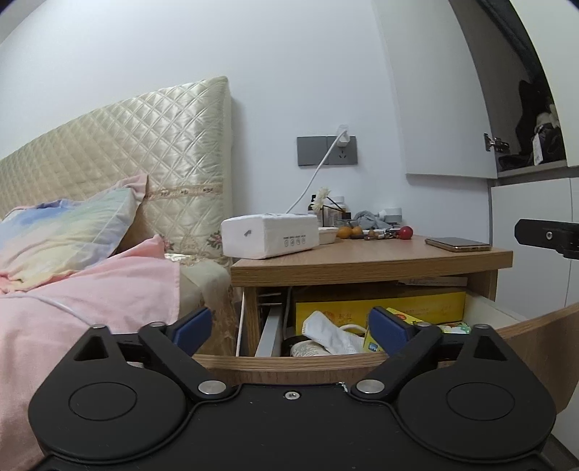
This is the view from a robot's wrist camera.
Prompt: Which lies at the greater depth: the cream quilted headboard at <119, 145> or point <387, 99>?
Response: point <387, 99>

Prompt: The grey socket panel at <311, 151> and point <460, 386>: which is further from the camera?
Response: grey socket panel at <311, 151>

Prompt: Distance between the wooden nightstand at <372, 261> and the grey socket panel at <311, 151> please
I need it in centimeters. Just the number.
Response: 50.3

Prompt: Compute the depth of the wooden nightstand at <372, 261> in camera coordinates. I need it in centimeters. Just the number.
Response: 30.2

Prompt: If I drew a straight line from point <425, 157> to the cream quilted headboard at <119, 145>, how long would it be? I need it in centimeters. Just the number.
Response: 87.1

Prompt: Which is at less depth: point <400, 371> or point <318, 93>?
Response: point <400, 371>

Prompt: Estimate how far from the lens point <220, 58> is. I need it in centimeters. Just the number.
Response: 69.4

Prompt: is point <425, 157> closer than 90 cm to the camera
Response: yep

